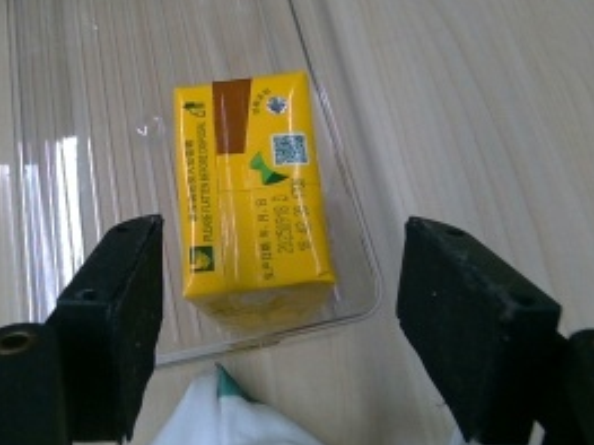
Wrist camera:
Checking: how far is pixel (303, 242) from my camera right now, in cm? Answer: I'd say 12.9 centimetres.
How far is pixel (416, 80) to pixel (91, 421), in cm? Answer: Roughly 25.6 centimetres.
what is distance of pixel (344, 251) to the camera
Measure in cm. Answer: Approximately 24.7 centimetres.
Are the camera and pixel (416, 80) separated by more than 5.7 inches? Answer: yes
